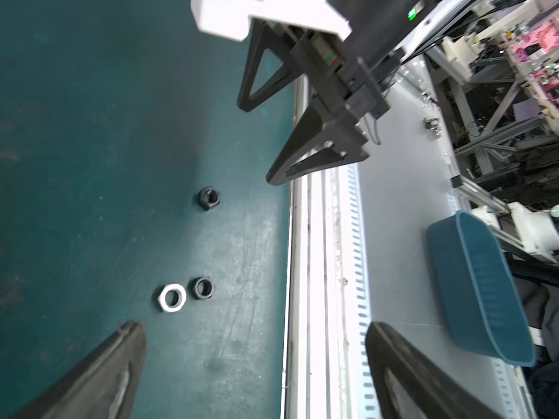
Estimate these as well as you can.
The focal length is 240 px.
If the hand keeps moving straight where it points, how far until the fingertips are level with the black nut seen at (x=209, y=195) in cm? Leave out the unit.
19.4
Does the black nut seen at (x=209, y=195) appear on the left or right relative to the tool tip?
left
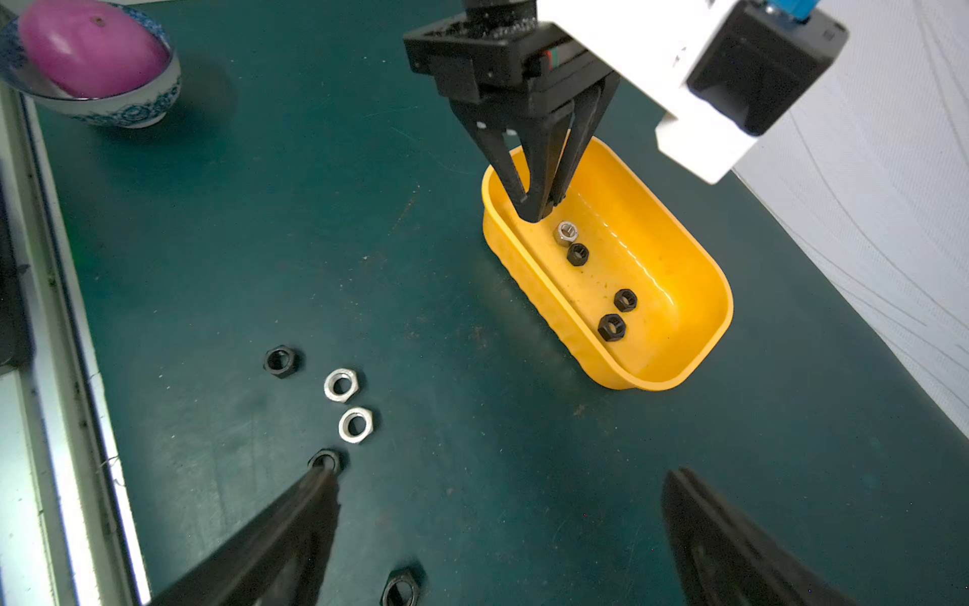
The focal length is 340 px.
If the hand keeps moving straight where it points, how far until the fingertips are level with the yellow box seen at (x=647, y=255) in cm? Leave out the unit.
31.3
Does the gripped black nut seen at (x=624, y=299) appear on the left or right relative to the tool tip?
right
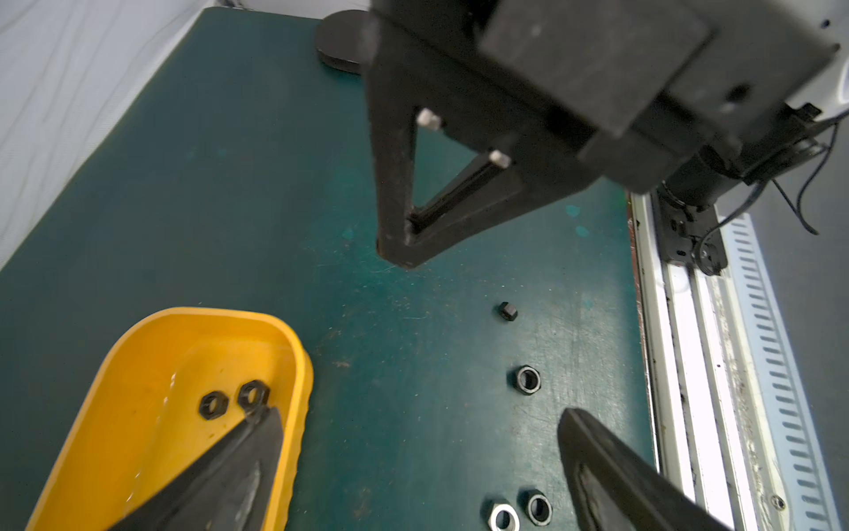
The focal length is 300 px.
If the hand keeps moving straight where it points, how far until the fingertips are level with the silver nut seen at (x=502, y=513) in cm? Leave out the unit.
7.1
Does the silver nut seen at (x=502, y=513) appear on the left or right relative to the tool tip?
right
